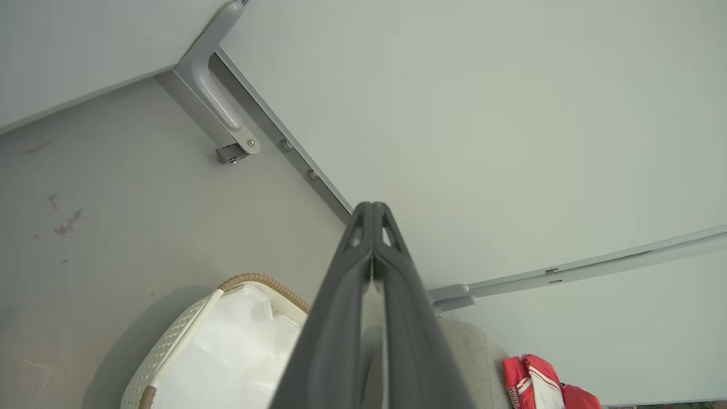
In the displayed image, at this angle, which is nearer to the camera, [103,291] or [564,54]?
[103,291]

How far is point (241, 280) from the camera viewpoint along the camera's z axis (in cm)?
37.6

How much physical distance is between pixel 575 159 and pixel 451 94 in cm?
30.0

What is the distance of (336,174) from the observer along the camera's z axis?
0.730 meters

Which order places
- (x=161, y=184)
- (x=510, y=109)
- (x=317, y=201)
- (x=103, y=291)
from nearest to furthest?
(x=103, y=291) → (x=161, y=184) → (x=510, y=109) → (x=317, y=201)

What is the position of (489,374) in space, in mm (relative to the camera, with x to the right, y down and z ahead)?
(239, 354, 529)

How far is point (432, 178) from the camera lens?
0.679 m

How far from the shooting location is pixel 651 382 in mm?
1029

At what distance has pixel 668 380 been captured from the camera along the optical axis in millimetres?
1003

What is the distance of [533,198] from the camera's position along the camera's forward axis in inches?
25.87

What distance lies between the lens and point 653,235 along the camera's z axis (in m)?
0.648

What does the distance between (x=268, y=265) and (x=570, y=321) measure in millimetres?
975

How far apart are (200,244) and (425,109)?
0.509 m

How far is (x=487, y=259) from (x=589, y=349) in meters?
0.607

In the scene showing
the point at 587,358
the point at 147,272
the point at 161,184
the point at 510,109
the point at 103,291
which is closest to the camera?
the point at 103,291

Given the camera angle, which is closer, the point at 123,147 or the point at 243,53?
the point at 123,147

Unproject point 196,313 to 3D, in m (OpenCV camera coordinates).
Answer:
(-0.200, 0.142, 0.318)

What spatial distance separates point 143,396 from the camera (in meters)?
0.248

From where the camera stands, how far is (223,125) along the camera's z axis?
0.538m

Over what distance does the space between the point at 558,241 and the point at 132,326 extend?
90.9cm

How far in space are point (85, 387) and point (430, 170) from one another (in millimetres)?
682

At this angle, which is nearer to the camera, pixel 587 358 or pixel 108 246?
pixel 108 246

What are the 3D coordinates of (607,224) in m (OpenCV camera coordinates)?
(0.586, 0.076, 0.658)
